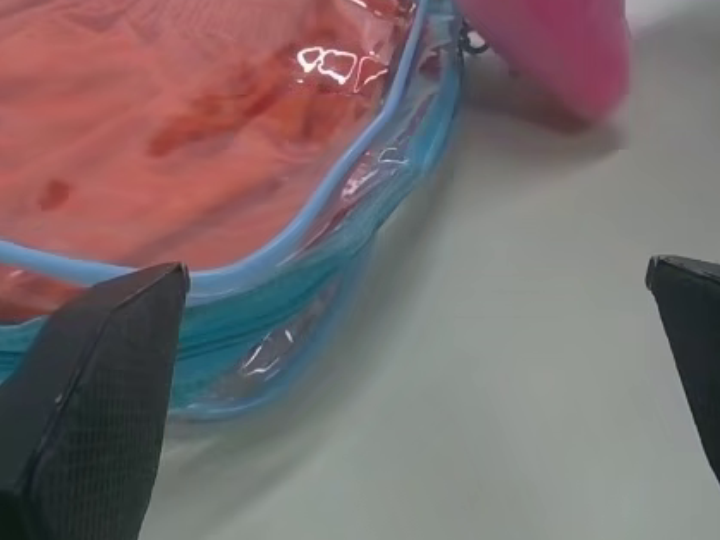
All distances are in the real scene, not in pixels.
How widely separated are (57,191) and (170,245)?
36mm

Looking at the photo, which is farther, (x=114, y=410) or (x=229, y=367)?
(x=229, y=367)

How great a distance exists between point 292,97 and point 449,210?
0.197ft

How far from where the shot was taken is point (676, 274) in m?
0.096

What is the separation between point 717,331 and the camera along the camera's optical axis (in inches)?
3.39

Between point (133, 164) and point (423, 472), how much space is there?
10.5 cm

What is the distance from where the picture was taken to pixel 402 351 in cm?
16.8

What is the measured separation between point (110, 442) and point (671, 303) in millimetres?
77

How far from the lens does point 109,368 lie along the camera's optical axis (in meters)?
0.071

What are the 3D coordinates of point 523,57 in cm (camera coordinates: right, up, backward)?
(5.6, 7.3, -23.1)

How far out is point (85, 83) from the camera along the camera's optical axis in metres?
0.197

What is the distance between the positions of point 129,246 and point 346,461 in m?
0.066

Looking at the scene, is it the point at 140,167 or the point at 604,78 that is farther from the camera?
the point at 604,78

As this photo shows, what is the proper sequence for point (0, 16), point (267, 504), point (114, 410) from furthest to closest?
point (0, 16) > point (267, 504) > point (114, 410)

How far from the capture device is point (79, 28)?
217 millimetres

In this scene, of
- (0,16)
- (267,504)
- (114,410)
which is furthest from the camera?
(0,16)

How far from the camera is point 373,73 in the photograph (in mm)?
219

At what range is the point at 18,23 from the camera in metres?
0.213

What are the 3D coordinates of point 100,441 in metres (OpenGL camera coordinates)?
(-0.027, -0.018, -0.069)

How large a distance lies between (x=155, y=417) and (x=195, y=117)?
124 mm

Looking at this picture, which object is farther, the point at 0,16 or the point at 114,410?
the point at 0,16

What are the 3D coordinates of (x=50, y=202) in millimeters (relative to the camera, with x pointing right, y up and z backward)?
(-74, 16, -159)

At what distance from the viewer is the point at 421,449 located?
0.149 m
